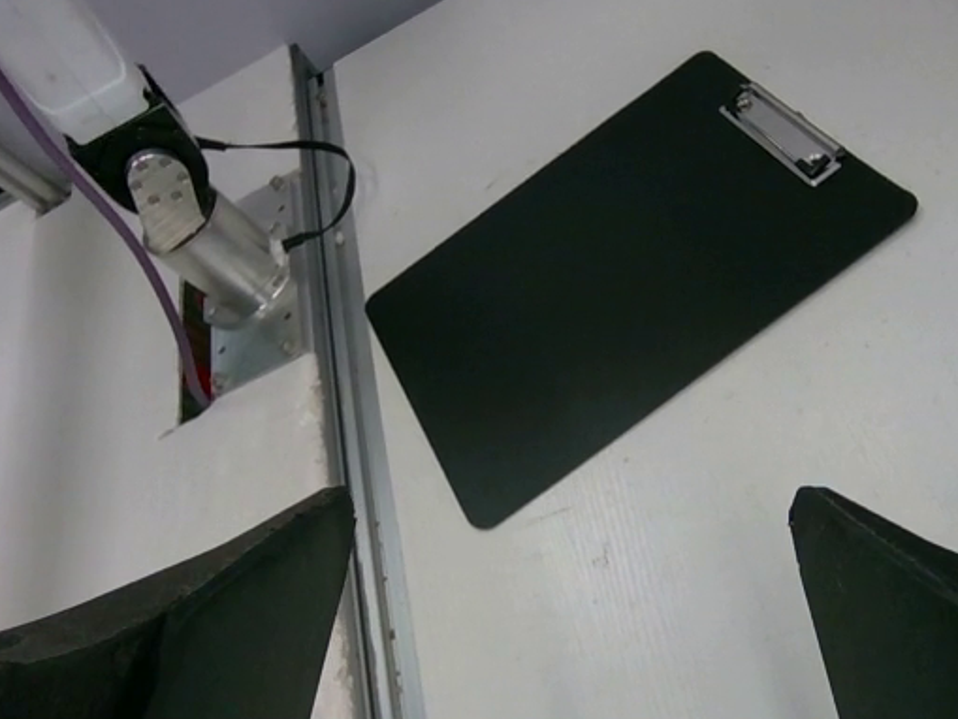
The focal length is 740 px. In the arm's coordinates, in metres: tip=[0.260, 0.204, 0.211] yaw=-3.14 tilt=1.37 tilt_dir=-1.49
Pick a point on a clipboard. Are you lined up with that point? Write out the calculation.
Clipboard: pixel (648, 253)
Going straight down, the gripper lands at: (747, 671)
Gap right in the image: about -0.032 m
Gap up in the image: about 0.248 m
Image right, in the arm's axes = (cos(yaw), sin(yaw)) = (cos(-3.14), sin(-3.14)) = (-1.000, -0.002)
Image up, in the arm's axes = (-sin(yaw), cos(yaw)) = (0.002, -1.000)
Move = gap right * image right + gap up * image up = -0.032 * (-1.000, -0.002) + 0.248 * (0.002, -1.000) = (0.032, -0.248) m
Goal = tip + move = (0.260, 0.204) + (0.032, -0.248) = (0.292, -0.044) m
Length of the move = sqrt(0.032^2 + (-0.248)^2) = 0.250 m
Lined up (within 0.02 m)? 0.250 >= 0.02, so no
